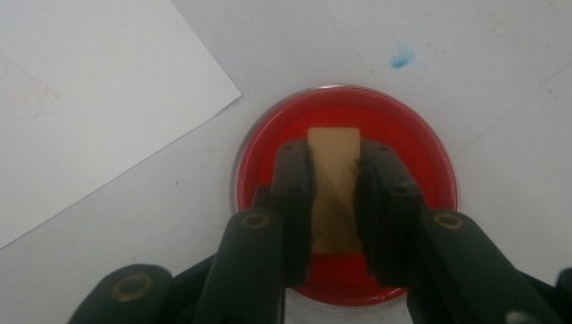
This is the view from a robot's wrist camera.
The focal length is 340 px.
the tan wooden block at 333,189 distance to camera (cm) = 10
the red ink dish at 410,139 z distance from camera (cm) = 12
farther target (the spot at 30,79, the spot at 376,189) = spot at 30,79
